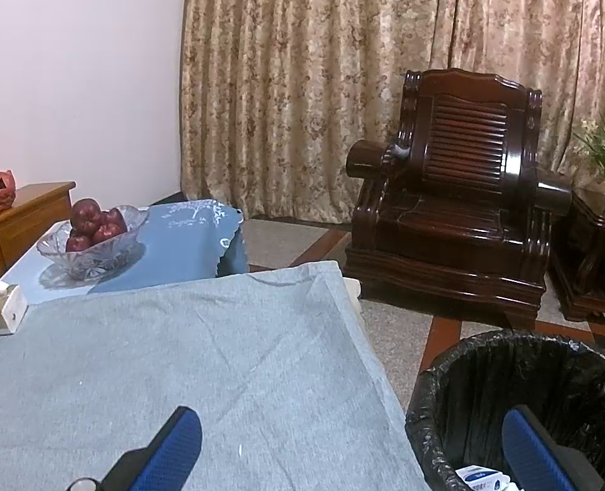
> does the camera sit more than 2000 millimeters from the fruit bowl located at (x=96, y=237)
nope
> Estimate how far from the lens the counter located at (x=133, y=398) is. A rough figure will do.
408 millimeters
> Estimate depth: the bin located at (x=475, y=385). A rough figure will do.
437 millimeters
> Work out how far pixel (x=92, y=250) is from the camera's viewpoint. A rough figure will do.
662 millimeters
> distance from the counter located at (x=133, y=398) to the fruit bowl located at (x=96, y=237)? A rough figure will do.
437 millimeters
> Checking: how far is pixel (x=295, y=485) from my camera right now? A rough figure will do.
298 millimeters
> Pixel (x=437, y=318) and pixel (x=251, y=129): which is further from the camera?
pixel (x=251, y=129)
